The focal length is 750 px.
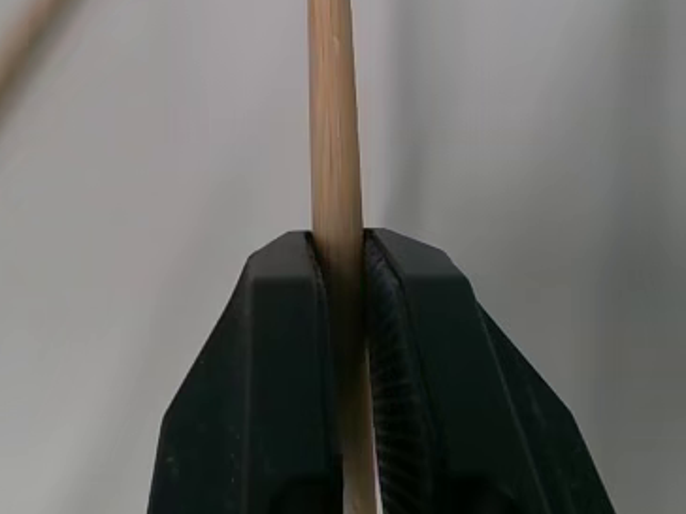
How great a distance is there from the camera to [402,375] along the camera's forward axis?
0.072 metres

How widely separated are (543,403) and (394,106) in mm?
94

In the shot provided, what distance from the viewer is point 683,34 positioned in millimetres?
166

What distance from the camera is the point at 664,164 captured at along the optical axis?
0.155 m

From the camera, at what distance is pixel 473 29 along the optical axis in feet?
0.526

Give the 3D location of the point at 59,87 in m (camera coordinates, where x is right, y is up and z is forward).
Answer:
(-0.057, 0.034, 0.144)

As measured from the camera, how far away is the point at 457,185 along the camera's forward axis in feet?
0.489

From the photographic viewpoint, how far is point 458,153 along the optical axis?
151 mm

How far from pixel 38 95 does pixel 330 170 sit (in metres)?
0.078

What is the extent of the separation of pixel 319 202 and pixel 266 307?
0.026 meters

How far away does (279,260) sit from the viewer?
0.082 metres

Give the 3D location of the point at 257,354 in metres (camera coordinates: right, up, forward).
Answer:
(-0.008, -0.009, 0.068)

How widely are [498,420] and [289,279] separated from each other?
0.080ft

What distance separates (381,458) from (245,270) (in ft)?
0.078

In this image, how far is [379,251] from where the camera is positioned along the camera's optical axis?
3.44 inches

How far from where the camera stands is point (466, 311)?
7.4cm

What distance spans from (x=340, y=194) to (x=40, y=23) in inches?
3.63

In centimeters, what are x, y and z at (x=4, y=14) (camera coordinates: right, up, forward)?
(-7.1, 5.1, 14.8)
